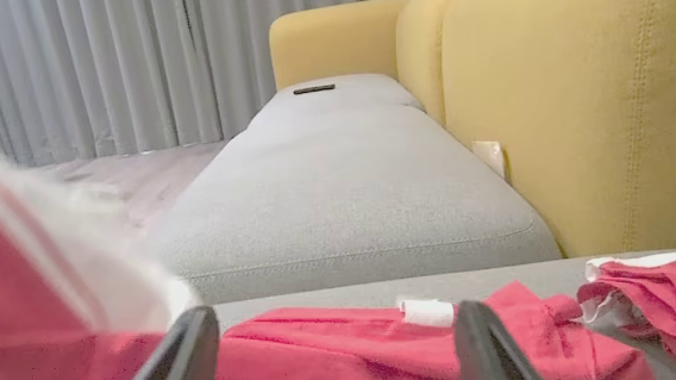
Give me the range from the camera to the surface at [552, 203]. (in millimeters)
773 mm

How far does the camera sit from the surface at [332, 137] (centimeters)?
121.3 cm

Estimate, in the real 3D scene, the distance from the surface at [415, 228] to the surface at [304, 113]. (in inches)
38.4 in

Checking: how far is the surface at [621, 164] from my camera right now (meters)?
0.617 m

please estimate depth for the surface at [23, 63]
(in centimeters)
385.2 cm

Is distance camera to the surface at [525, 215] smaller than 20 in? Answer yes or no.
No

